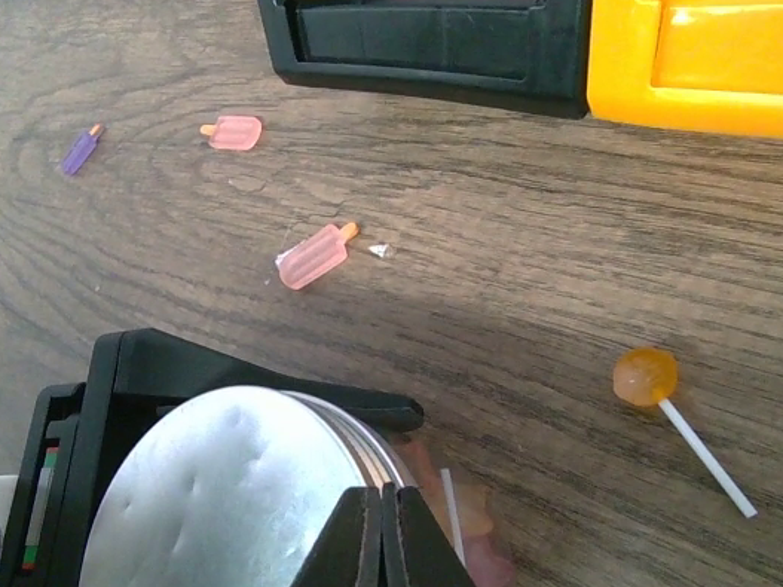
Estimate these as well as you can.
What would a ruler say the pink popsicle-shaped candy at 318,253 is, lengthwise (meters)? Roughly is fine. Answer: I make the pink popsicle-shaped candy at 318,253 about 0.04 meters.
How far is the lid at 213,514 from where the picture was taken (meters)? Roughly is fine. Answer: The camera is 0.12 meters from the lid at 213,514.
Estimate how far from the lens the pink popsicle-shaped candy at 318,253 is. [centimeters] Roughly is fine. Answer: It's 21 centimeters away.
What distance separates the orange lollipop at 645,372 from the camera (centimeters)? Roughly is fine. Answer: I'd say 14 centimeters.
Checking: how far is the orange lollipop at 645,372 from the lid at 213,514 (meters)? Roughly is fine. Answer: Around 0.10 meters.
